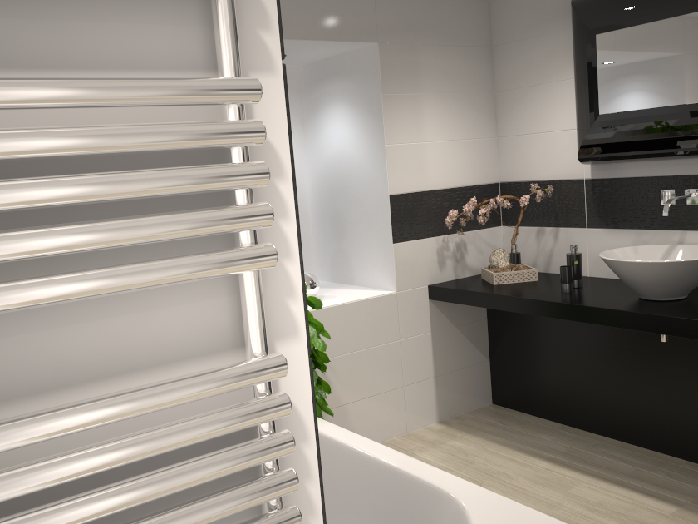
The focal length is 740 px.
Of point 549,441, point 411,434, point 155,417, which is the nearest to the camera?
point 155,417

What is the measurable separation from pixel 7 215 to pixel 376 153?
373 cm

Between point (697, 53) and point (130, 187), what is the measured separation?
3.32m

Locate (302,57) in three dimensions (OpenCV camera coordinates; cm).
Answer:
(-28, -121, 437)

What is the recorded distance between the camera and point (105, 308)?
0.59 m

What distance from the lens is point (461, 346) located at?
4.56m

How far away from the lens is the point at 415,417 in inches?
172

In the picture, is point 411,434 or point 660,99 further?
point 411,434

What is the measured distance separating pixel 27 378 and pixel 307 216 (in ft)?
14.1

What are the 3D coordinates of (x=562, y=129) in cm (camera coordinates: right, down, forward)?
(123, -76, 422)

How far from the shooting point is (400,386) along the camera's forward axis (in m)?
4.29

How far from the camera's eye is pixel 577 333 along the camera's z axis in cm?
412

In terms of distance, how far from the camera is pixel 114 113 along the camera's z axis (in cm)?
59

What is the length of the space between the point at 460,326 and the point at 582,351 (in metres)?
0.76

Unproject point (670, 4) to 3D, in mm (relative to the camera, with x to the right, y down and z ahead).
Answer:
(1460, -1169, 3337)

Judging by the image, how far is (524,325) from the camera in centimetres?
442

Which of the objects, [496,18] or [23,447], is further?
[496,18]

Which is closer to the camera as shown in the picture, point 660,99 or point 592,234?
point 660,99

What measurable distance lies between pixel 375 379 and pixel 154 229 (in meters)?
3.70

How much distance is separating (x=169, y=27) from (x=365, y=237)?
12.5 feet

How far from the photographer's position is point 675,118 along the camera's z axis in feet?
11.1

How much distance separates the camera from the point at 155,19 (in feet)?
1.97

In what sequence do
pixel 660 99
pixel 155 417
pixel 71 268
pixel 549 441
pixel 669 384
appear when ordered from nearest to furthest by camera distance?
pixel 71 268
pixel 155 417
pixel 660 99
pixel 669 384
pixel 549 441
